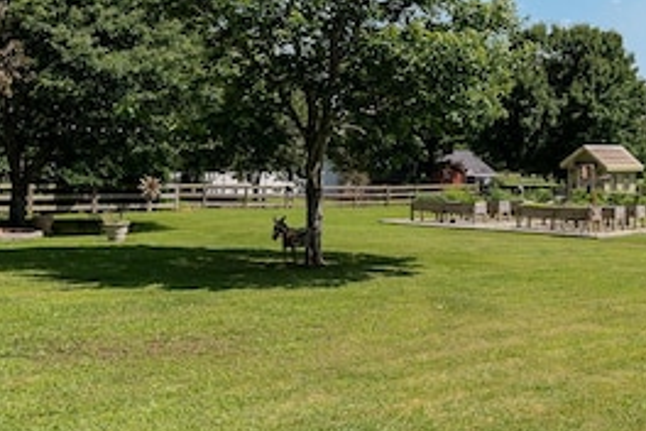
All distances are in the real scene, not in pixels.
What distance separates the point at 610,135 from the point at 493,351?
52305 millimetres

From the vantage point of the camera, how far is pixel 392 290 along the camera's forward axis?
15548mm

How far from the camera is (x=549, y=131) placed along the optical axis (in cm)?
6011

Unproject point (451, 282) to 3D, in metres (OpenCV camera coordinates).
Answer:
(2.39, 1.24, 16.55)

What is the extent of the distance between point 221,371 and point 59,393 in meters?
1.53

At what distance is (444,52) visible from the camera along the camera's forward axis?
1659 cm

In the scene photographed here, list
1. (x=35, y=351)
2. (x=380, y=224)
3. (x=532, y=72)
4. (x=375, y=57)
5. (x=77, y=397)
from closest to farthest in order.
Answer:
(x=77, y=397), (x=35, y=351), (x=375, y=57), (x=380, y=224), (x=532, y=72)

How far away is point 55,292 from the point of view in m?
15.3

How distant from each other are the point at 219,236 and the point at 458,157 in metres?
40.8

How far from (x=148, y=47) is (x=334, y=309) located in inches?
646

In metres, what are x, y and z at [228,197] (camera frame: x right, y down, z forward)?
(-4.50, -0.99, 46.70)

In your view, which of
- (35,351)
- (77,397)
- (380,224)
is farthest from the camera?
(380,224)

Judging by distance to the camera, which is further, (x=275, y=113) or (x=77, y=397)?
(x=275, y=113)

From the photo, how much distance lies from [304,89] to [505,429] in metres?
12.1

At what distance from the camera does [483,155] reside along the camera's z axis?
6580cm

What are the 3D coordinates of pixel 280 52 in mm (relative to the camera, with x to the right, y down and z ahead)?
(-796, -3204, 17864)

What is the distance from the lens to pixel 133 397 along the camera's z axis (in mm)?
8709

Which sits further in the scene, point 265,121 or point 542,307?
point 265,121

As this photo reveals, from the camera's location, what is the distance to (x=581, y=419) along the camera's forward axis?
756 cm

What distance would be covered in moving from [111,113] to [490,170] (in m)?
43.7

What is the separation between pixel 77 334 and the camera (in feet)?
38.6

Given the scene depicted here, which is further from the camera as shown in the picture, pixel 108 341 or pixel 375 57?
pixel 375 57

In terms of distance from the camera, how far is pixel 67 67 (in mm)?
26434
